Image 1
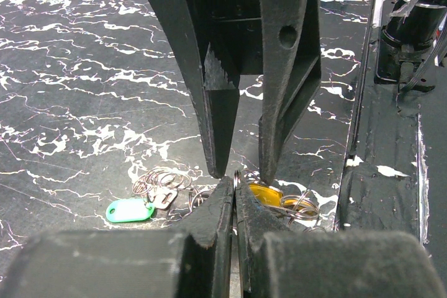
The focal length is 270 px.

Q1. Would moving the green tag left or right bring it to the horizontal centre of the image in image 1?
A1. Right.

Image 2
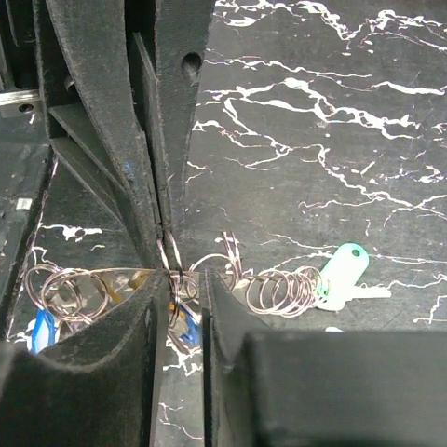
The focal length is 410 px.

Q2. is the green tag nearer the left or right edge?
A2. Right.

